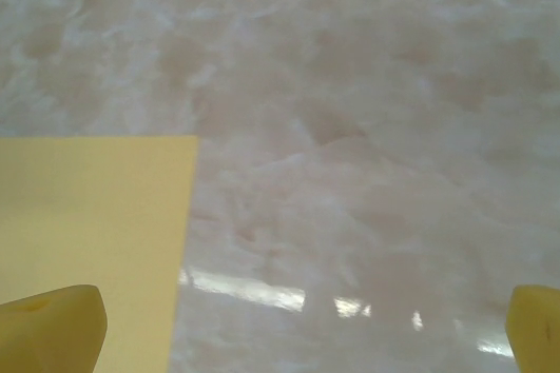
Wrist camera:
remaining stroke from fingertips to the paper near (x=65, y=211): 17 centimetres.
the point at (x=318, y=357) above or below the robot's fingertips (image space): Below.
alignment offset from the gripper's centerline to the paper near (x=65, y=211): 17 centimetres left, then 9 centimetres down.
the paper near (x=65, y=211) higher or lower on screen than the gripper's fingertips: Higher.
